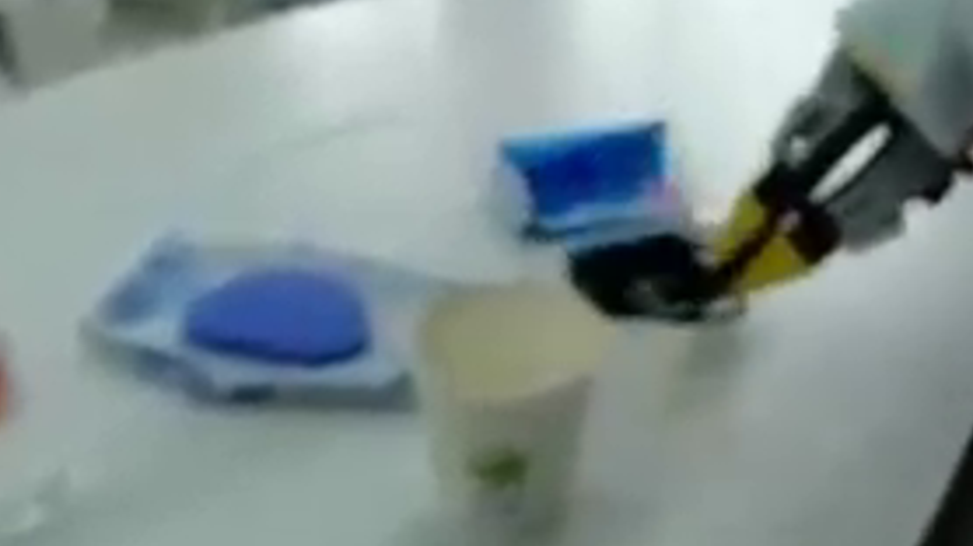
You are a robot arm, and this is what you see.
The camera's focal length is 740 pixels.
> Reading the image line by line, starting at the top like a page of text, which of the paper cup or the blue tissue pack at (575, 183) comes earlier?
The blue tissue pack
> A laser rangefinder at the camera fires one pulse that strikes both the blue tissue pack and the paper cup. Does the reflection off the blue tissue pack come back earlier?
No
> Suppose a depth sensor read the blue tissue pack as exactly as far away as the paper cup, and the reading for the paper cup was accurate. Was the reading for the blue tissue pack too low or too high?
Too low
